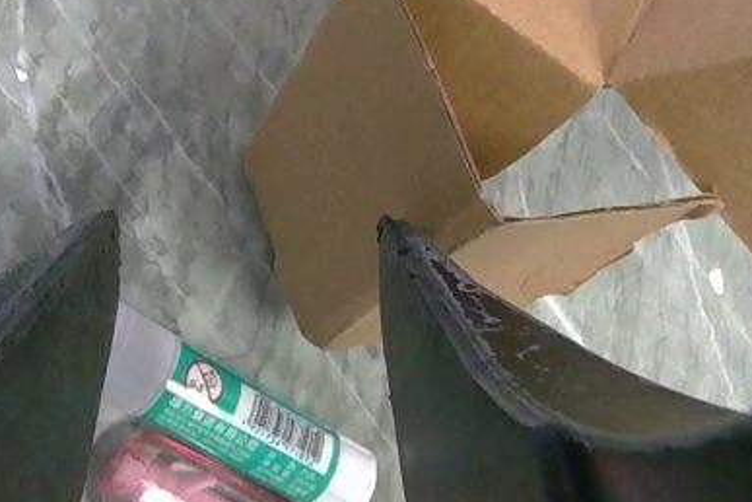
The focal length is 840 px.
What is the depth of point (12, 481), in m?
0.091
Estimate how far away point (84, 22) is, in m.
0.212
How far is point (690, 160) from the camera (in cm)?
13.6
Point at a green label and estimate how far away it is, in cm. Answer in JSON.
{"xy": [212, 411], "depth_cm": 18.2}
